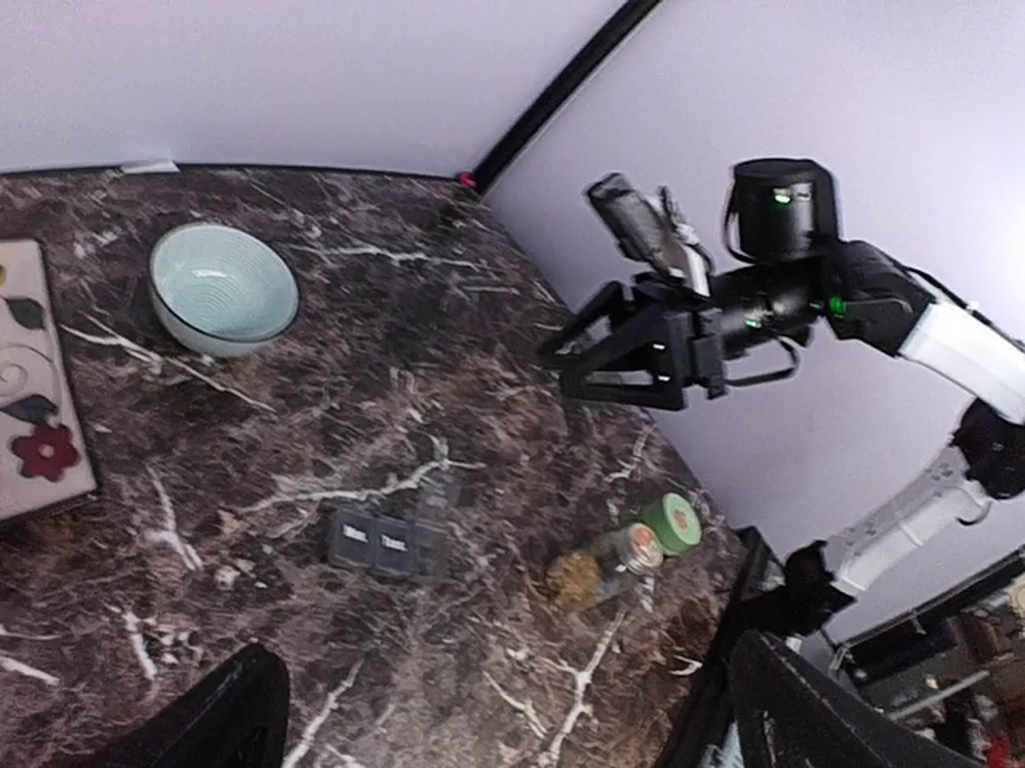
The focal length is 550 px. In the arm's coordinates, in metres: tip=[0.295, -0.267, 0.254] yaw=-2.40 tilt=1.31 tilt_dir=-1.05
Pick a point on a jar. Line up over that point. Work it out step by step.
Jar: at (614, 560)
Going straight down, the gripper lands at: (228, 749)
Offset right in the image ~ 0.243 m
Offset up in the image ~ 0.175 m
Image right, in the arm's axes = (cos(yaw), sin(yaw)) = (cos(-2.40), sin(-2.40)) = (-0.737, -0.675)
Image up, in the arm's axes = (-sin(yaw), cos(yaw)) = (0.675, -0.737)
Move = offset right * image right + offset up * image up = 0.243 * (-0.737, -0.675) + 0.175 * (0.675, -0.737) = (-0.061, -0.293) m
Goal = tip + move = (0.295, -0.267) + (-0.061, -0.293) = (0.234, -0.560) m
Length of the move = sqrt((-0.061)**2 + (-0.293)**2) = 0.299 m
Lined up before moving (within 0.02 m)? 0.299 >= 0.02, so no
